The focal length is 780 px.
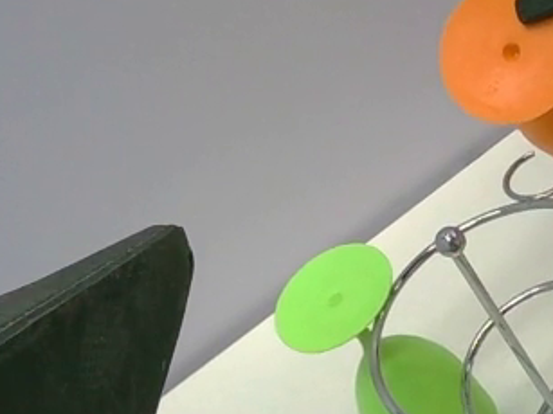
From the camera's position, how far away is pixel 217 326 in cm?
84.2

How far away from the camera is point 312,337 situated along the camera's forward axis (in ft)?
1.44

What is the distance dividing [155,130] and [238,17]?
0.12m

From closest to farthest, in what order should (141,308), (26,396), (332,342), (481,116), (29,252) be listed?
(26,396)
(141,308)
(481,116)
(332,342)
(29,252)

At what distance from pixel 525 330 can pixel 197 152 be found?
33.4cm

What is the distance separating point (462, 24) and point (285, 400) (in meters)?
0.47

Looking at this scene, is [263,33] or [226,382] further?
[226,382]

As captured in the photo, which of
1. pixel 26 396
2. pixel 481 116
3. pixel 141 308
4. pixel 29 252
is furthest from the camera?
pixel 29 252

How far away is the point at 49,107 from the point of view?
676 mm

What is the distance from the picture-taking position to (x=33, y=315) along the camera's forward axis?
10.6 cm

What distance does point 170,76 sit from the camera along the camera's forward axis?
69.6 cm

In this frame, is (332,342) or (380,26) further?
(380,26)

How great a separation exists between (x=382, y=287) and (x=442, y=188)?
0.42 metres

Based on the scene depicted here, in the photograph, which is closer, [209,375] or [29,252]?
[29,252]

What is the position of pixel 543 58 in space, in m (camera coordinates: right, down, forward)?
(0.126, -0.071, 0.353)

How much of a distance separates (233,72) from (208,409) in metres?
0.33

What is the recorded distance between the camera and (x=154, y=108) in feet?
2.31

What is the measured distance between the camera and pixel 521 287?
2.244 feet

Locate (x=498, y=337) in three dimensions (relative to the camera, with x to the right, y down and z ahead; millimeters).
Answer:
(193, 115, 664)

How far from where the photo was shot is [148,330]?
0.14 metres

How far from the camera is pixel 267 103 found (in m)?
0.74

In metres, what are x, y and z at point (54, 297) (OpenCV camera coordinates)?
(-0.028, 0.012, 0.112)

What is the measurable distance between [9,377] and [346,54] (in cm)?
66.9
